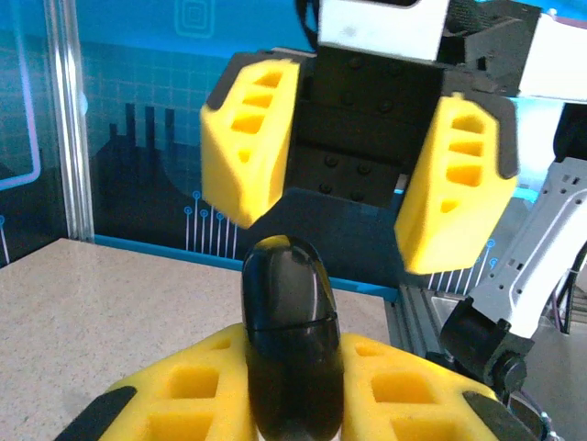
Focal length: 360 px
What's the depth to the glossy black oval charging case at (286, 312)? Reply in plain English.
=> 66 mm, roughly.
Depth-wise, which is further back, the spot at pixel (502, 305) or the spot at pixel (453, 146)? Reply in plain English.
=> The spot at pixel (502, 305) lies farther out.
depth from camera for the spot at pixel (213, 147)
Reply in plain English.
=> Looks like 109 mm.
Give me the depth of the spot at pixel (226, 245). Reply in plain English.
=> Estimated at 794 mm.
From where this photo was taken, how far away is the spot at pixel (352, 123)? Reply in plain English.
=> Roughly 159 mm.
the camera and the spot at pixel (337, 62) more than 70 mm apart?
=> Yes.
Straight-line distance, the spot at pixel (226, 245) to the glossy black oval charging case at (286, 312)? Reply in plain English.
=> Just about 744 mm.
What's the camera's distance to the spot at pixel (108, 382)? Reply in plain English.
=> Roughly 440 mm.
